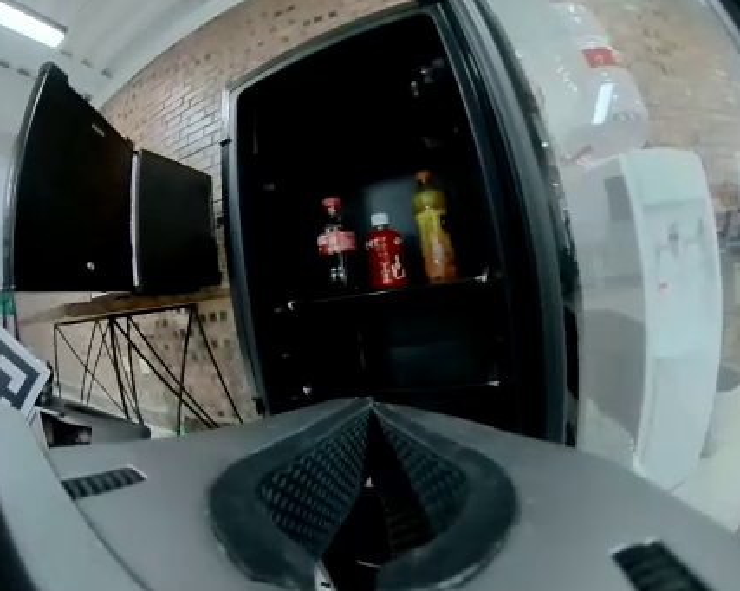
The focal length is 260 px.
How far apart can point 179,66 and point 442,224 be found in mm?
1962

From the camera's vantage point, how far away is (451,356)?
57.8cm

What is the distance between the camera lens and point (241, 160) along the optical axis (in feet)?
1.13

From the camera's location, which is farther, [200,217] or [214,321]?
[214,321]

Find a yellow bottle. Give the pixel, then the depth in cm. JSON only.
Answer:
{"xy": [428, 229], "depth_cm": 47.7}

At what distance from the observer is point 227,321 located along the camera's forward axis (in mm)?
1135

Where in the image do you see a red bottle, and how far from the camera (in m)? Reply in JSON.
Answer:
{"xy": [385, 255], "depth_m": 0.461}

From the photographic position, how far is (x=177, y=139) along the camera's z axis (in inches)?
43.46

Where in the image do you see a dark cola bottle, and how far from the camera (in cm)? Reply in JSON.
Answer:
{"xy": [337, 243], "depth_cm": 40.9}

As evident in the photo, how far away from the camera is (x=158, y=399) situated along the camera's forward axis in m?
1.37

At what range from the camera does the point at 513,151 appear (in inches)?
7.25

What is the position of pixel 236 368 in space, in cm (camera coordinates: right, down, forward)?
(-62.4, 34.7, 115.2)

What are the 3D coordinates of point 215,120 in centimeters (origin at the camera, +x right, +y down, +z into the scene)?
(-77.7, -84.5, 103.1)

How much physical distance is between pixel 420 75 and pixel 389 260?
0.30 meters

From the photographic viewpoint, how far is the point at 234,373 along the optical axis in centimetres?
116.0

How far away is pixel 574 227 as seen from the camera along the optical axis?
220 mm

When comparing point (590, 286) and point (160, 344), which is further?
point (160, 344)

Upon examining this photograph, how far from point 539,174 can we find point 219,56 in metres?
1.78

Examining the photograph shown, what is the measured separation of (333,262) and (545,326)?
313 millimetres

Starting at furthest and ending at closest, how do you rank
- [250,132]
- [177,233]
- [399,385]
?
[177,233] → [399,385] → [250,132]
